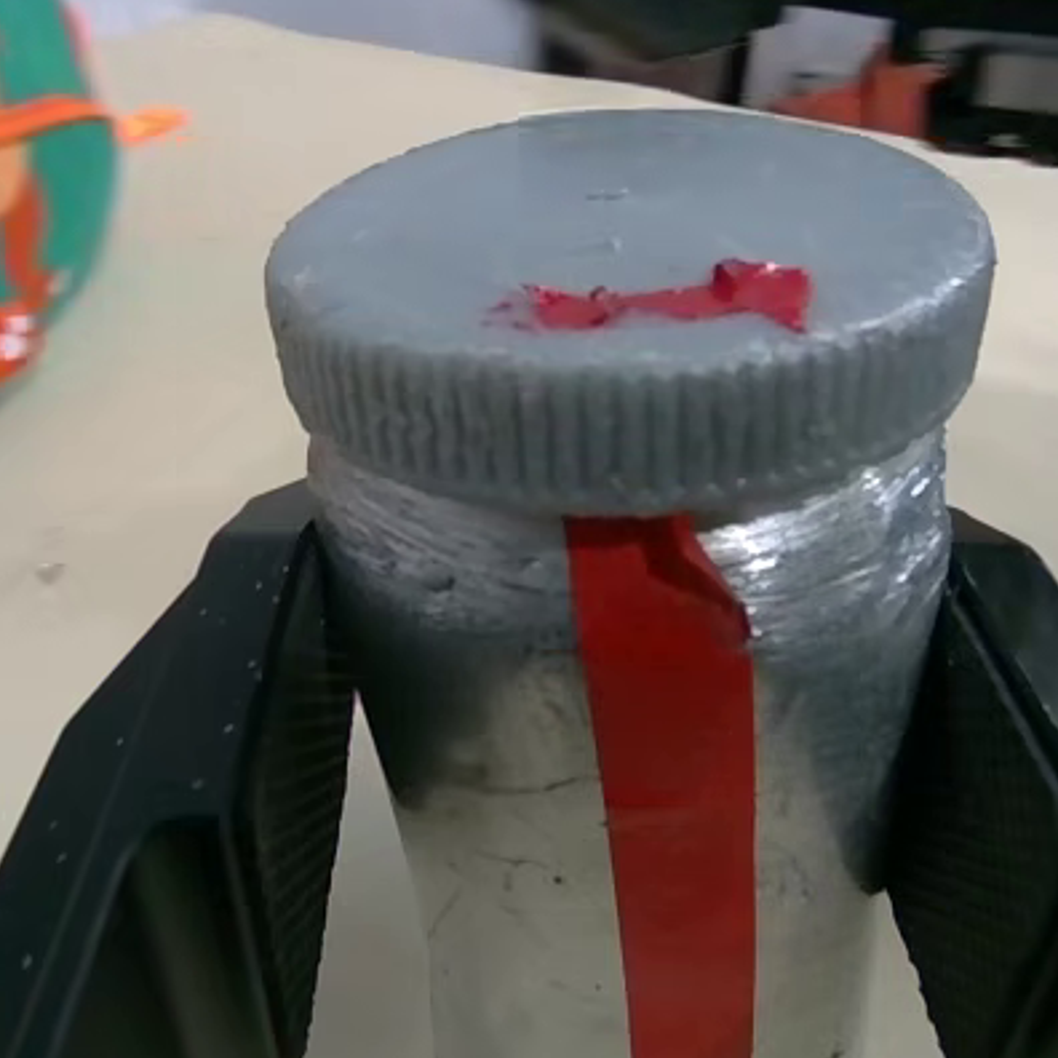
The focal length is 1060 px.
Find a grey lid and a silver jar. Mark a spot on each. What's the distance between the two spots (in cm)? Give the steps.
Grey lid: at (639, 415), depth ≈ 5.6 cm
Silver jar: at (468, 428), depth ≈ 5.8 cm
Difference across the image ≈ 0.9 cm
Depth difference = 5.8 - 5.6 = 0.2 cm
Straight-line distance = √(difference across the image² + depth difference²) = √(0.9² + 0.2²) = 0.9 cm
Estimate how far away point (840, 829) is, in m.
0.071
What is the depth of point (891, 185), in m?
0.074
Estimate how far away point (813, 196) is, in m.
0.074
